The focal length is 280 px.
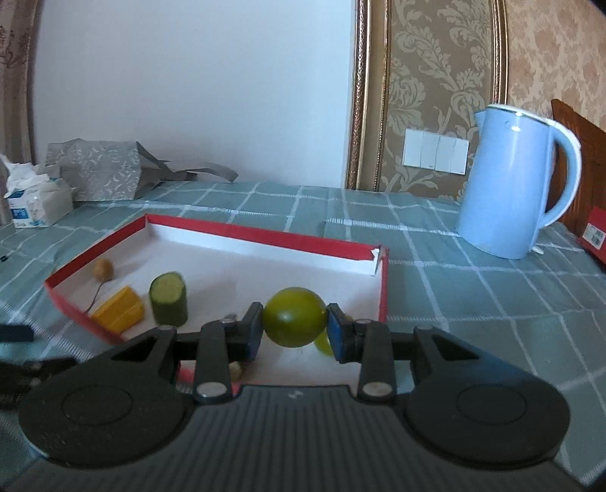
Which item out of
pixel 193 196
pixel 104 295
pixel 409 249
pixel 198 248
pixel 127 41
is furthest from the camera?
pixel 127 41

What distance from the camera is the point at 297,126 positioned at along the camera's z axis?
69.8 centimetres

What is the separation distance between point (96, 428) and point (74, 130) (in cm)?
112.7

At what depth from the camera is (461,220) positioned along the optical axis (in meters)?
0.421

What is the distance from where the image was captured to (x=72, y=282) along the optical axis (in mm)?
242

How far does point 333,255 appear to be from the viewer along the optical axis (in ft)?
1.006

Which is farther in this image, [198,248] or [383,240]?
[383,240]

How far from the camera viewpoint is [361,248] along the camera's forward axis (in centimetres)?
29.8

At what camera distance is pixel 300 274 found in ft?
0.985

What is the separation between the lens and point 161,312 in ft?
0.691

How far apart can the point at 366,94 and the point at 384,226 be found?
32.3 centimetres

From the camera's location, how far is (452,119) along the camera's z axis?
55.8 centimetres

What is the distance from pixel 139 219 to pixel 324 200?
1.070ft

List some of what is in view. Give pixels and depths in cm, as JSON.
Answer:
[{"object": "red box", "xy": [261, 235], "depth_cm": 32.4}, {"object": "green tomato", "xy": [294, 321], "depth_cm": 12.7}, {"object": "blue kettle", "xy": [515, 189], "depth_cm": 32.6}]

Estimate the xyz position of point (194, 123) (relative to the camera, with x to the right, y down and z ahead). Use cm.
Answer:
(-28.0, -32.8, 71.6)

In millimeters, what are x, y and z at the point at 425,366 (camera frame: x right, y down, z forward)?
(37, 35, 67)

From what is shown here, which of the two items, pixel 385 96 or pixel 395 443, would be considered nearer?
pixel 395 443

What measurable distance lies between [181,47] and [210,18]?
0.387 ft
